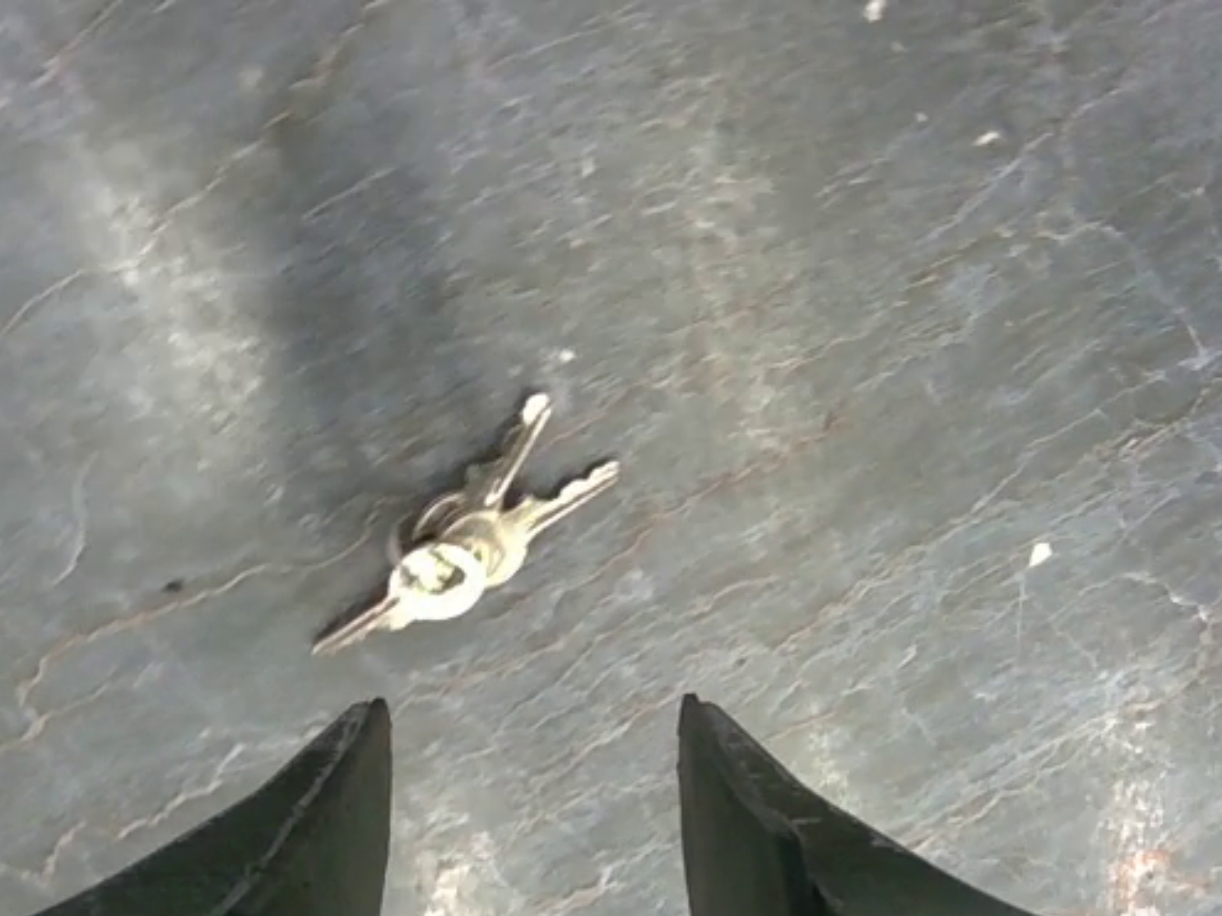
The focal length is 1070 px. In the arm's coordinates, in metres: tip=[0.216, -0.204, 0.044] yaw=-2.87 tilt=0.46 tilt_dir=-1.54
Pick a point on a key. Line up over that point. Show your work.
Key: at (435, 581)
Where the gripper would land: (511, 613)
Error right in the picture ≈ -0.013 m
Error up in the picture ≈ 0.007 m
Picture right, in the arm's axes = (cos(yaw), sin(yaw)) = (cos(-2.87), sin(-2.87)) = (-0.963, -0.268)
Picture up, in the arm's axes = (-sin(yaw), cos(yaw)) = (0.268, -0.963)
Move = error right · picture right + error up · picture up = -0.013 · (-0.963, -0.268) + 0.007 · (0.268, -0.963) = (0.014, -0.003) m
New position = tip + move = (0.216, -0.204) + (0.014, -0.003) = (0.230, -0.207) m
Distance to move = √(0.014² + (-0.003)²) = 0.014 m
Lined up before the move (within 0.02 m)? 0.014 < 0.02, so yes
